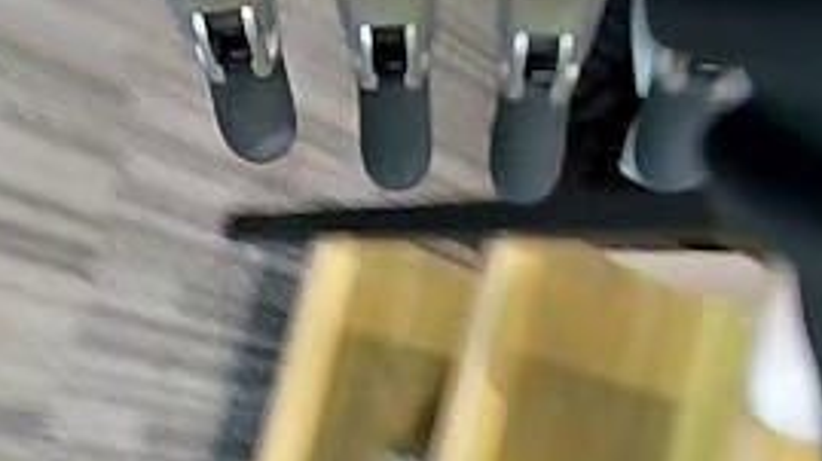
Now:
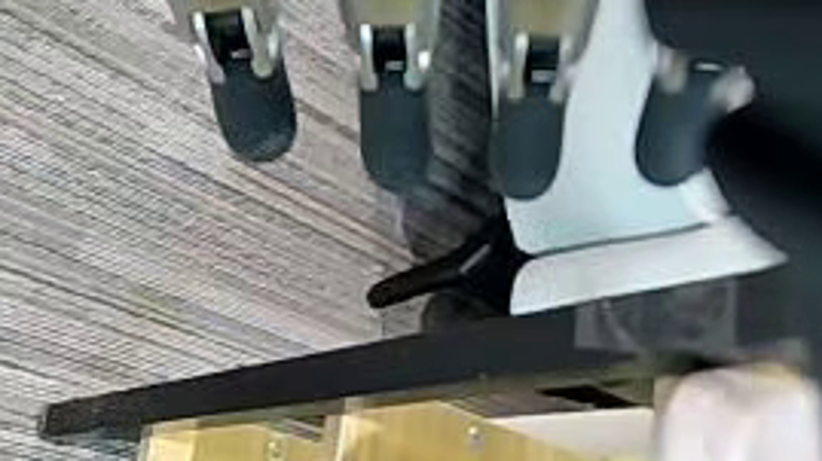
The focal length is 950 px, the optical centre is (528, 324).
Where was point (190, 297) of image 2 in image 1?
[340, 130]
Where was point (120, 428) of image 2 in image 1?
[294, 238]
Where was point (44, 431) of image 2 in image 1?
[228, 234]
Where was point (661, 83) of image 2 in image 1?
on the gripper
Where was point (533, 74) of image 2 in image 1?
on the gripper
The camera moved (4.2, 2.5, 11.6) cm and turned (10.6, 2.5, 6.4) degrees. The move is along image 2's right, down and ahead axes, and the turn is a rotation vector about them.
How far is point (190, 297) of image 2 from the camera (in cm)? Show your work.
Same point in image 1: (340, 130)
Lens distortion: small
With the camera's turn undone = (340, 130) rotated by (-10.6, -2.5, -6.4) degrees = (290, 331)
Parallax in x = 290 - 190 = 100 px
Pixels from centre = 290 - 528 = -238 px
Depth = (focal length × move right - pixels from centre × move ahead) / parallax = (950 × 4.2 - (-238) × 11.6) / 100 = (3990 - (-2760.8)) / 100 = 6750.8 / 100 = 67.5 cm
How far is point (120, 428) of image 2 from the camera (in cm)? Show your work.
Same point in image 1: (294, 238)
Lens distortion: small
With the camera's turn undone = (294, 238) rotated by (-10.6, -2.5, -6.4) degrees = (250, 443)
Parallax in x = 250 - 120 = 130 px
Pixels from centre = 250 - 528 = -278 px
Depth = (focal length × move right - pixels from centre × move ahead) / parallax = (950 × 4.2 - (-278) × 11.6) / 130 = (3990 - (-3224.8)) / 130 = 7214.8 / 130 = 55.5 cm
